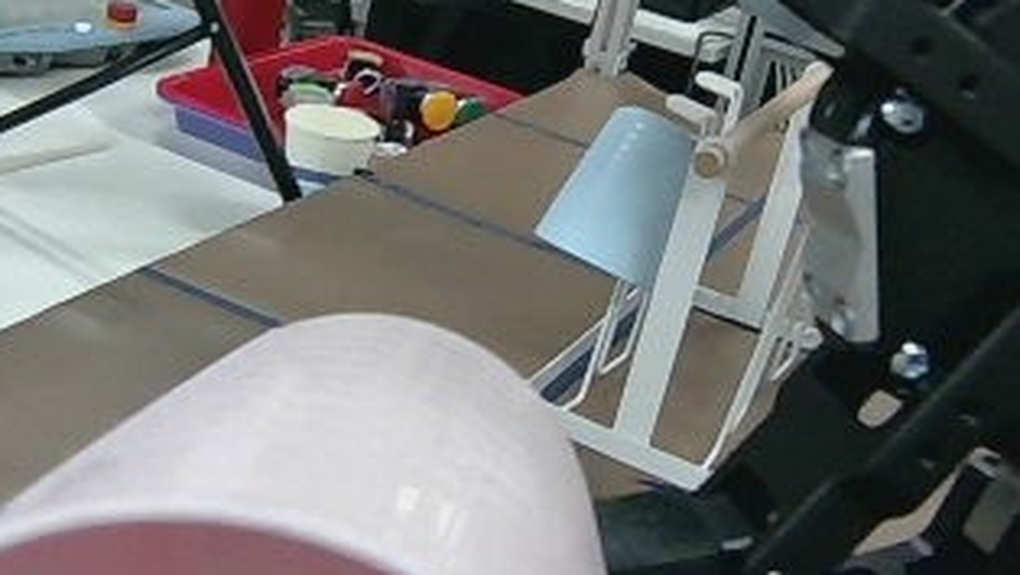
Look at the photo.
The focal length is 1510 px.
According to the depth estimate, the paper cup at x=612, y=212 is 77.2 cm from the camera.
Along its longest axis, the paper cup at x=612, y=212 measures 8.2 cm.
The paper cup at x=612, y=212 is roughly 5.6 cm across.
